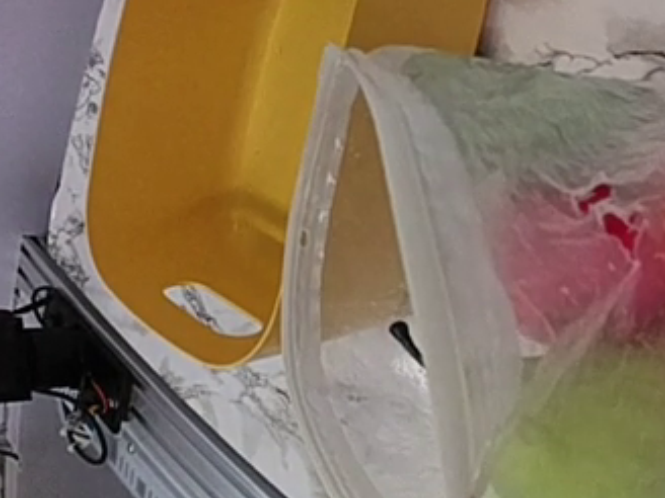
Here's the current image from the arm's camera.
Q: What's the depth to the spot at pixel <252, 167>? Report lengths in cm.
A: The camera is 50.0 cm from the spot at pixel <252, 167>.
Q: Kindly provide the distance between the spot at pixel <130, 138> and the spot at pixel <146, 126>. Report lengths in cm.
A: I'd say 1.4 cm.
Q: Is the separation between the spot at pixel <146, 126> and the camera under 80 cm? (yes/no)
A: Yes.
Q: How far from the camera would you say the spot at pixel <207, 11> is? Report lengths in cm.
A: About 45.8 cm from the camera.
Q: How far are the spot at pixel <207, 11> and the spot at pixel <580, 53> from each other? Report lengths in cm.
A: Approximately 25.7 cm.
